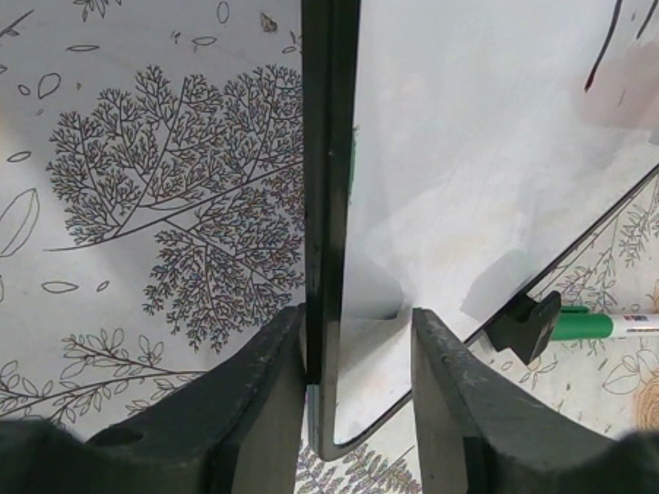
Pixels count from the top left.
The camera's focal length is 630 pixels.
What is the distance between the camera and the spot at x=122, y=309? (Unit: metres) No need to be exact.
Roughly 0.19 metres
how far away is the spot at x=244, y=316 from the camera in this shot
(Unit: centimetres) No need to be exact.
Roughly 20 centimetres
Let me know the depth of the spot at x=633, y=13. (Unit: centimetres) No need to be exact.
Roughly 14 centimetres
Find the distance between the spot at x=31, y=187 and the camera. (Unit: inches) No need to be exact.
Roughly 7 inches
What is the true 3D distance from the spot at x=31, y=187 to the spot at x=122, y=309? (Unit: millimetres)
Roughly 42 millimetres
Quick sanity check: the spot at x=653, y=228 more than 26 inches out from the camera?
No
